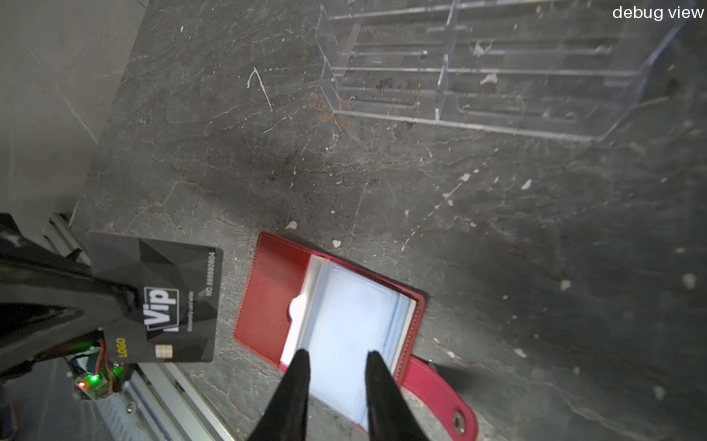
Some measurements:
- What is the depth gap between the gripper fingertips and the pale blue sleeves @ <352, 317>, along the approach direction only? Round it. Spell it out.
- three inches
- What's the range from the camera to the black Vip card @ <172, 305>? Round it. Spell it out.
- five inches
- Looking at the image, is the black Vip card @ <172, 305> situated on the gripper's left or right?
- left
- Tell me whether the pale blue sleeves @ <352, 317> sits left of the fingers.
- no
